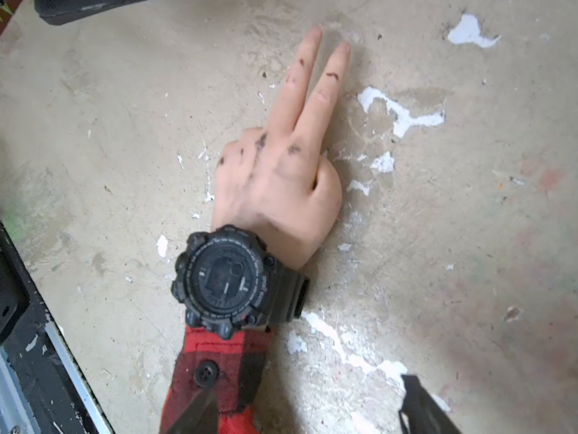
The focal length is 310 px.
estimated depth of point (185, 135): 0.287 m
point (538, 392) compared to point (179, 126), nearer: point (538, 392)
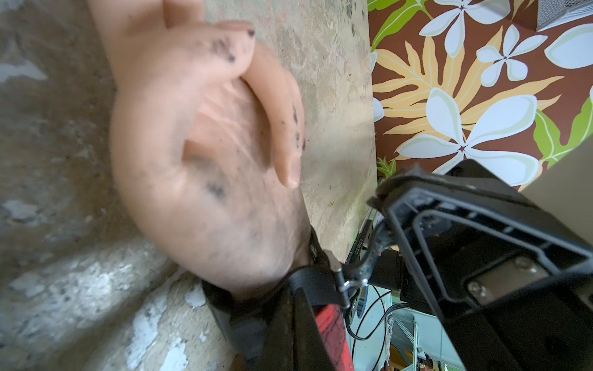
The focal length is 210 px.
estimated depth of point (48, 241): 0.069 m
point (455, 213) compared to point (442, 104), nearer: point (455, 213)
